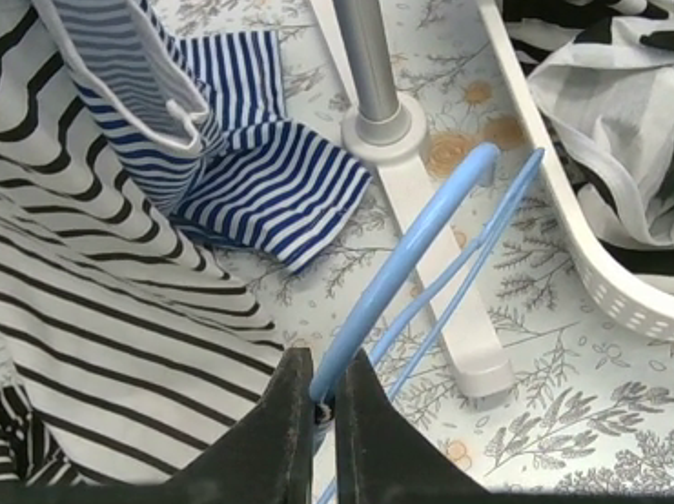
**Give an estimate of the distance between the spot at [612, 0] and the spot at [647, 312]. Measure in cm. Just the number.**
20

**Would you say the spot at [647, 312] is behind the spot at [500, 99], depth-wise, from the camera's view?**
No.

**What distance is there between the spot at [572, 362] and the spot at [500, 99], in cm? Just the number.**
19

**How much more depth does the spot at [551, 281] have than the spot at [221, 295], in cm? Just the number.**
7

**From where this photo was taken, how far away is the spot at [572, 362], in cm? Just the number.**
40

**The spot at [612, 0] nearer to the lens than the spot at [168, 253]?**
No.

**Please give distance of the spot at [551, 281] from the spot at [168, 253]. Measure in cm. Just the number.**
23

